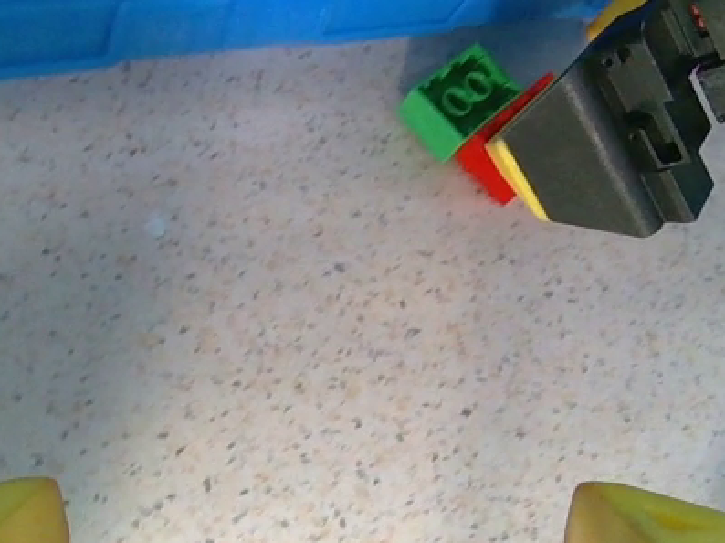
the green brick at x=453, y=105 sideways correction: right 0.060 m
range to the green brick at x=453, y=105: 0.313 m
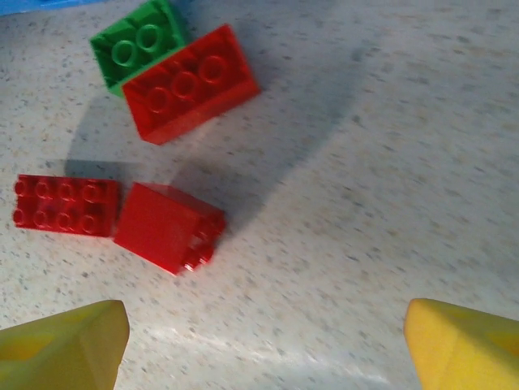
the red lego at x=206, y=79 sideways correction: left 0.028 m
range to the green brick at x=152, y=32: 0.162 m
